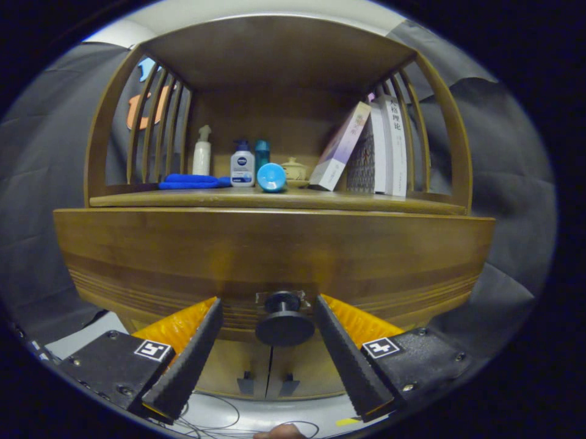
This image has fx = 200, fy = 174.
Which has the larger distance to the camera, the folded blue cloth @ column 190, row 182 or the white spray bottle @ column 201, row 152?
The white spray bottle

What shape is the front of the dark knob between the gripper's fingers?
The front of the knob is round.

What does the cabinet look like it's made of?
Brown wood

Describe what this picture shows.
A two-fingered gripper is in front of a cabinet's dark knob, with bottles, a folded blue item, a small lidded pot and books on the shelf above.

